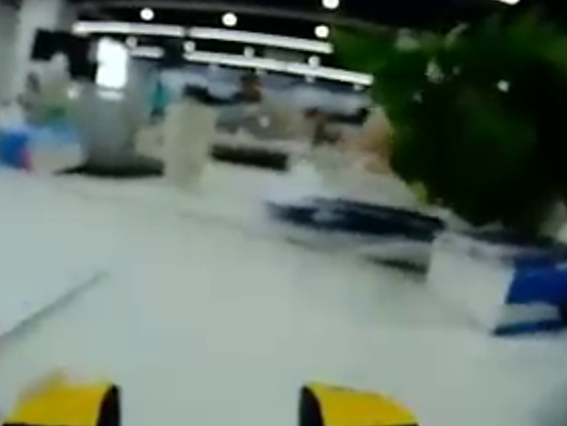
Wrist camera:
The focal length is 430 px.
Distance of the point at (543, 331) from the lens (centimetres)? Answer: ~29.0 centimetres
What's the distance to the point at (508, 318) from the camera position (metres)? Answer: ~0.277 metres
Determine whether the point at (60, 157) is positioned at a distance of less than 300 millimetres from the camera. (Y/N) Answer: N
